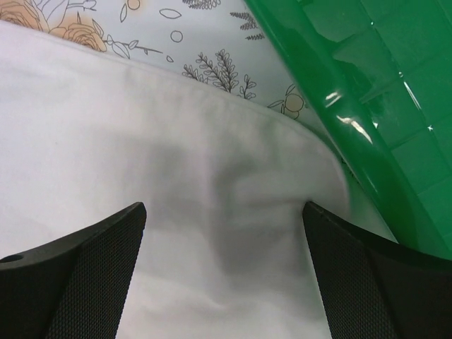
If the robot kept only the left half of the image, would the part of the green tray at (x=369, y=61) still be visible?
no
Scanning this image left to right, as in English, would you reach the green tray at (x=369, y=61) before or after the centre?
after
